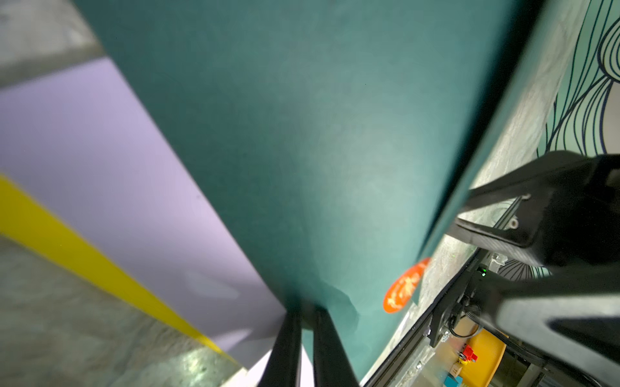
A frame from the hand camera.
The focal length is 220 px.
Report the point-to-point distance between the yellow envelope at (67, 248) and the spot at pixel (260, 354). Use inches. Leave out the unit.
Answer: 3.1
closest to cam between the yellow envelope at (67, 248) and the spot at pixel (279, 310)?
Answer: yellow envelope at (67, 248)
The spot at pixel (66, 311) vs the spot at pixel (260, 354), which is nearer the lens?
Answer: spot at pixel (66, 311)
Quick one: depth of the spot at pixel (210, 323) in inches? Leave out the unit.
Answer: 2.9
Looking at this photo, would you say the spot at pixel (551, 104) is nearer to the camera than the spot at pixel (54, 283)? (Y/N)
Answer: N
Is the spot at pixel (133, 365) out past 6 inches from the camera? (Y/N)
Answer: N
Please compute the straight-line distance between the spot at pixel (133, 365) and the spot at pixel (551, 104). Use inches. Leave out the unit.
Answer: 21.1
